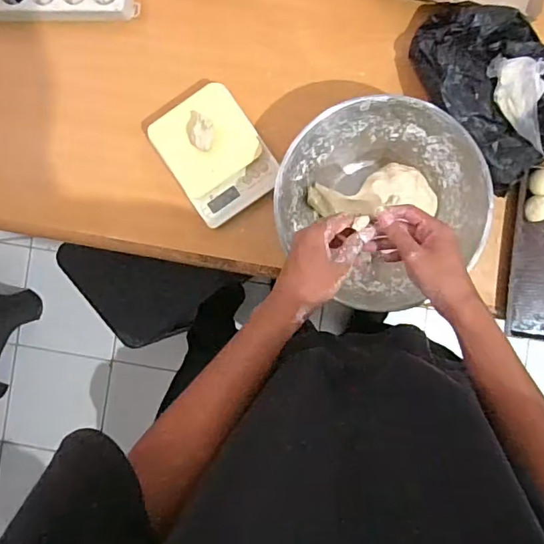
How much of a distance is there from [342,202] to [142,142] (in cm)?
31.2

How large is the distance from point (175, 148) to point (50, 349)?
1.09m

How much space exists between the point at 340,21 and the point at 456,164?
0.863ft

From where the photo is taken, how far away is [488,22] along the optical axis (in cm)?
59.7

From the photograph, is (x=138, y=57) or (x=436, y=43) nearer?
(x=436, y=43)

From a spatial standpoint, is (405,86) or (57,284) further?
(57,284)

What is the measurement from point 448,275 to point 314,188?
24.9 centimetres

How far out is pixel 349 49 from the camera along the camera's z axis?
66.6cm

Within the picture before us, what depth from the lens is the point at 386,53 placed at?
0.67 m

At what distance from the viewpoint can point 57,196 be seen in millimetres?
723

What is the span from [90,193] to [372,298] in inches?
17.35

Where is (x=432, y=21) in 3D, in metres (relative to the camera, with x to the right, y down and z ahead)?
(0.216, -0.340, 0.625)

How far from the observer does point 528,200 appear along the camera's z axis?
0.66m

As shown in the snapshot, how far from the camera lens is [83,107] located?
705 millimetres

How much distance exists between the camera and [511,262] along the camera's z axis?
68.3 cm

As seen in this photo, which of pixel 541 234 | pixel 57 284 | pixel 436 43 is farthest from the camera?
pixel 57 284

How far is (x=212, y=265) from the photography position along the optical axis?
72.6cm

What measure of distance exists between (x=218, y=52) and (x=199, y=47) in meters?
0.03

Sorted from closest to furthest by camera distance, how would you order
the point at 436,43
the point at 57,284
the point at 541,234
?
1. the point at 436,43
2. the point at 541,234
3. the point at 57,284

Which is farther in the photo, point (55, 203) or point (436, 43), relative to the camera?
point (55, 203)

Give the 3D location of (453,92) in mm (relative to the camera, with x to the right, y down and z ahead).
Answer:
(250, -250, 647)

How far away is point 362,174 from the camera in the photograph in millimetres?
689

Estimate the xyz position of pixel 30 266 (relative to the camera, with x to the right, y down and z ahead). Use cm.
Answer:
(-72.6, -2.3, 147.1)
